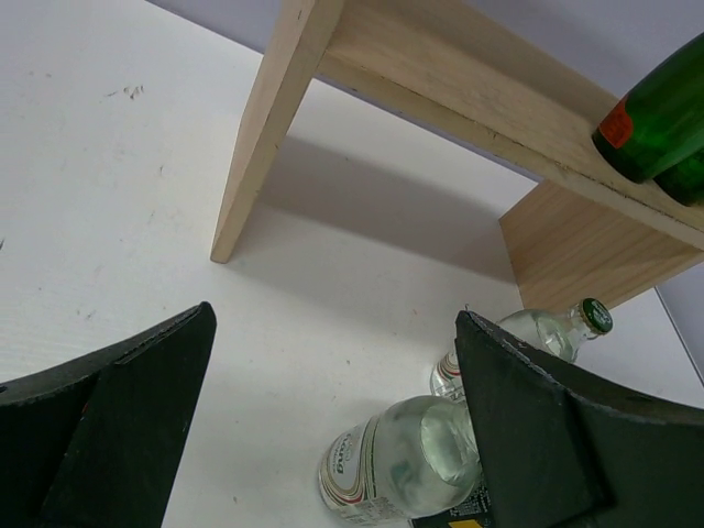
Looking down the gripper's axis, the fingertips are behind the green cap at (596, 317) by 82 millimeters.
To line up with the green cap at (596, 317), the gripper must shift right.
